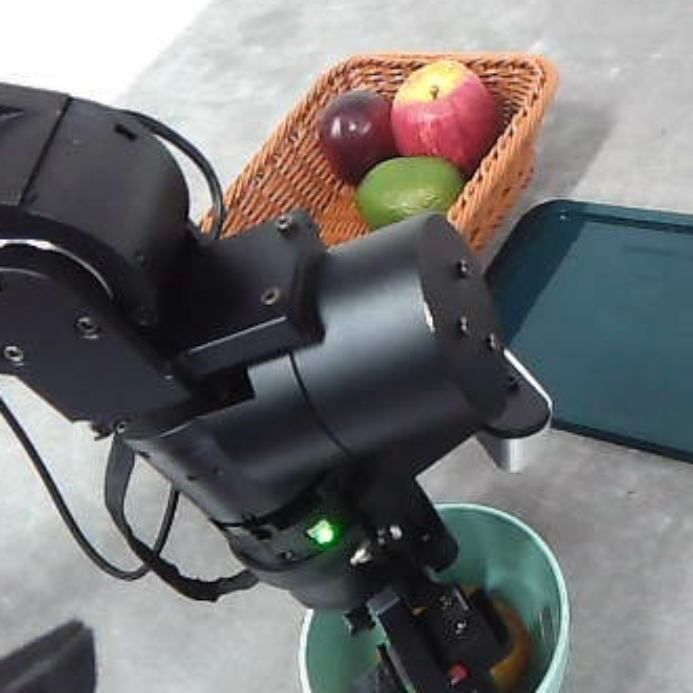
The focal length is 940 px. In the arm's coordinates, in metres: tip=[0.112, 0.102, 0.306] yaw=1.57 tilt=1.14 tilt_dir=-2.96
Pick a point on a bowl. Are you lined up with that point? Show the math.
Bowl: pixel (542, 574)
Spot straight below the gripper: below the picture
Gap right in the picture ≈ -0.044 m
Gap up in the picture ≈ 0.160 m
Picture right, in the arm's axes = (cos(yaw), sin(yaw)) = (cos(1.57), sin(1.57)) = (0.001, 1.000)
Picture up, in the arm's axes = (-sin(yaw), cos(yaw)) = (-1.000, 0.001)
Move = gap right · picture right + gap up · picture up = -0.044 · (0.001, 1.000) + 0.160 · (-1.000, 0.001) = (-0.160, -0.044) m
Goal = tip + move = (0.112, 0.102) + (-0.160, -0.044) = (-0.048, 0.058) m
Distance to move = √((-0.160)² + (-0.044)²) = 0.166 m
Lined up (within 0.02 m)? 0.166 ≥ 0.02, so no
